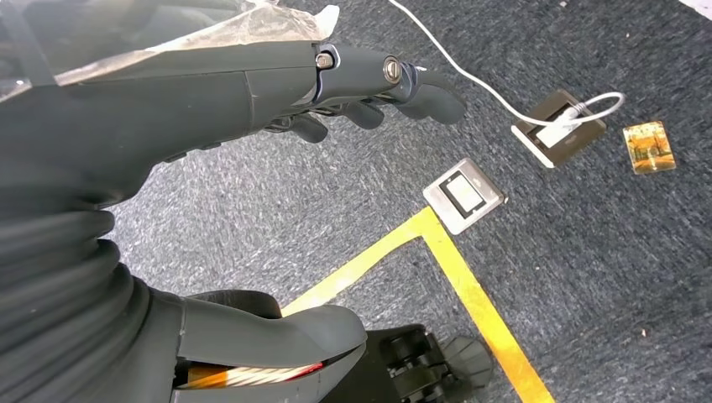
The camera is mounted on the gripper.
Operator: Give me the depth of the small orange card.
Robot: 612 mm.
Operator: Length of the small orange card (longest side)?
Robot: 90 mm.
